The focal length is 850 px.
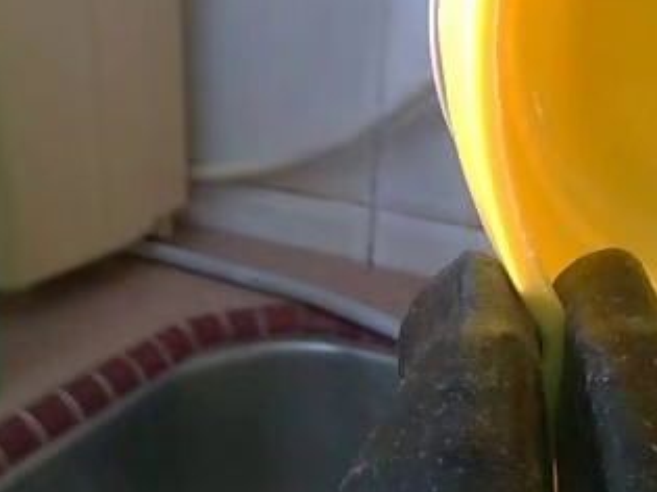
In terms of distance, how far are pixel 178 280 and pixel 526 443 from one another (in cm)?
41.6

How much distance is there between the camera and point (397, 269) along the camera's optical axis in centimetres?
49.1

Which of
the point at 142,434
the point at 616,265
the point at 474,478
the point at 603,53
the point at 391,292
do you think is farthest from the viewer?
the point at 391,292

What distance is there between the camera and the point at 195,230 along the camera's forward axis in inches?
20.89

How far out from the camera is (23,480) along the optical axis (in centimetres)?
33.2

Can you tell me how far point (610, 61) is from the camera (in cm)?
12.5

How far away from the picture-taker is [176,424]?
404mm

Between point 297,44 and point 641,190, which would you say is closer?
point 641,190

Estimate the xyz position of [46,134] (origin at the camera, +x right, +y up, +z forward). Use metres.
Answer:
(-0.125, 0.050, 0.403)

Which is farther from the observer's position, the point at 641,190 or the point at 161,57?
the point at 161,57

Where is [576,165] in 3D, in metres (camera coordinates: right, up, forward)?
(0.038, 0.012, 0.126)

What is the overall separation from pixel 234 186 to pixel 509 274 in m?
0.448

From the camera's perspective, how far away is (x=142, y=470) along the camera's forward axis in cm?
39.2

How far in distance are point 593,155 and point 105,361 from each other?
0.971ft

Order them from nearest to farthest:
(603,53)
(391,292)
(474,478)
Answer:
(474,478)
(603,53)
(391,292)

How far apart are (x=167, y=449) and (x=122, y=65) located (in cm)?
19.1

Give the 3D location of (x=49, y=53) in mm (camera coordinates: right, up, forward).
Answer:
(-122, 86, 397)

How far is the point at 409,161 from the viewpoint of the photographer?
18.48 inches

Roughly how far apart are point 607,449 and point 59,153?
1.259 ft

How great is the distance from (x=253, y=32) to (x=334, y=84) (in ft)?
0.187

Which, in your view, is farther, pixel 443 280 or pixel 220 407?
pixel 220 407

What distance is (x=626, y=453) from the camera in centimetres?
6.0

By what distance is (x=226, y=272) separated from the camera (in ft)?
1.530
